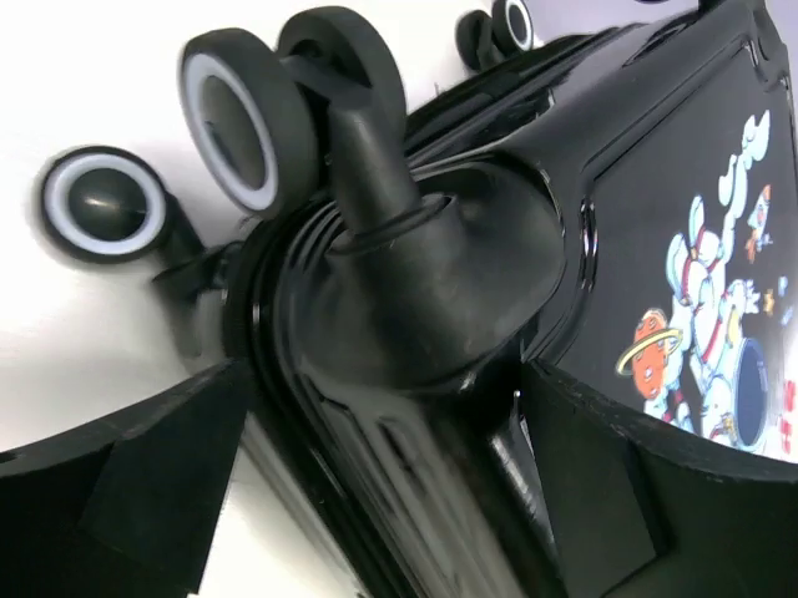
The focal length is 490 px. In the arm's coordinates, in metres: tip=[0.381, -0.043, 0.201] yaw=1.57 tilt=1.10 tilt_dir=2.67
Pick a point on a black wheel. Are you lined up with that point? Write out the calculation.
Black wheel: pixel (101, 212)
Where the gripper would land if lowered vertically: (380, 357)
Error right in the image ≈ -0.047 m
Error up in the image ≈ 0.065 m
Image right, in the arm's axes = (cos(yaw), sin(yaw)) = (cos(1.57), sin(1.57)) = (0.001, 1.000)
Image up, in the arm's axes = (-sin(yaw), cos(yaw)) = (-1.000, 0.001)
Move = error right * image right + error up * image up = -0.047 * (0.001, 1.000) + 0.065 * (-1.000, 0.001) = (-0.065, -0.047) m
Goal = tip + move = (0.381, -0.043) + (-0.065, -0.047) = (0.316, -0.090) m
Length of the move = sqrt((-0.065)^2 + (-0.047)^2) = 0.080 m
Lined up (within 0.02 m)? 0.080 >= 0.02, so no
